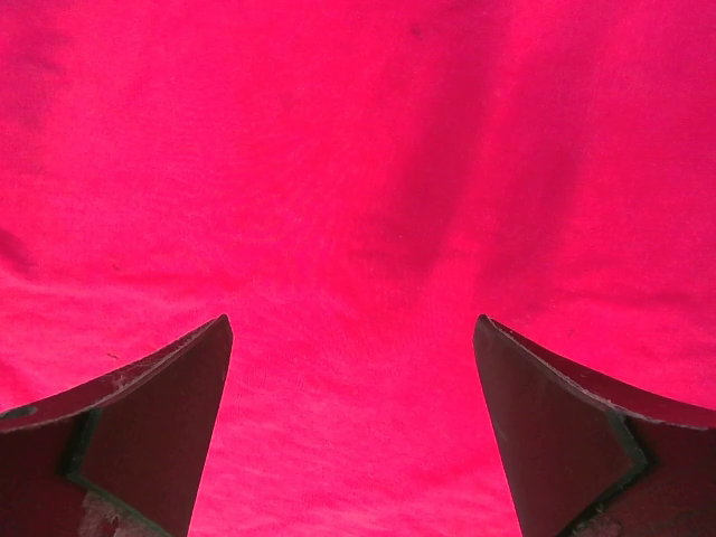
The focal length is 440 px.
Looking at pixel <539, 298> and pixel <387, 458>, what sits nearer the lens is pixel <539, 298>.
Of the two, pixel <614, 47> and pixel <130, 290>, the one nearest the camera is pixel <614, 47>.
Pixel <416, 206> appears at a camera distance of 18.9 centimetres.
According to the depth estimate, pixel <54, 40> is 19.8 centimetres from the camera.
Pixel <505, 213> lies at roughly 18.2 centimetres from the camera.
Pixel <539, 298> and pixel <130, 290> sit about 20.5 centimetres from each other.
